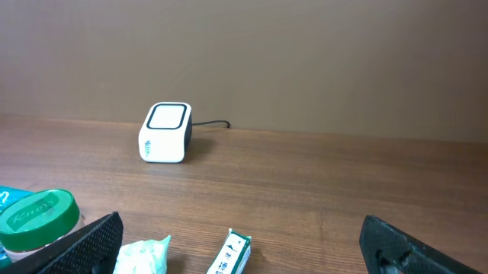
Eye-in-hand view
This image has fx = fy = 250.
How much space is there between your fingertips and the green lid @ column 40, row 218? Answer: 25.0 cm.
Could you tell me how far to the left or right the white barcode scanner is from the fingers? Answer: 15.1 cm to the left.
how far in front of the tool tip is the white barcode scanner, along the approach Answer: 36.4 cm.
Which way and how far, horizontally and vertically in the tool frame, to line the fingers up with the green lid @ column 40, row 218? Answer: 19.9 cm to the left / 10.2 cm down.
